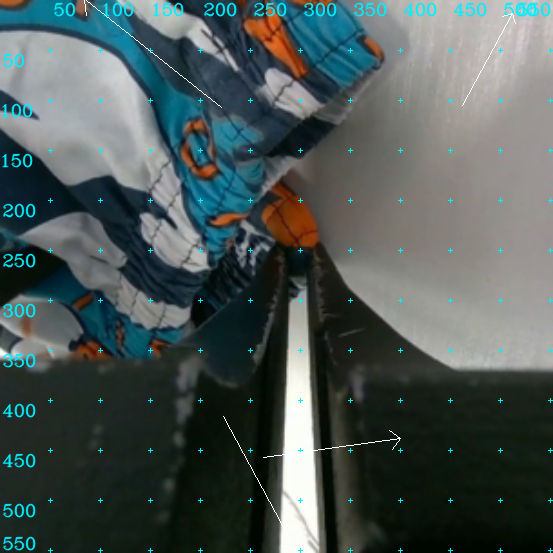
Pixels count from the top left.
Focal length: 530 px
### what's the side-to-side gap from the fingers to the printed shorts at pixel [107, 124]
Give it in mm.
53 mm left.

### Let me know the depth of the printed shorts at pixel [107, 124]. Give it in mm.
147 mm.

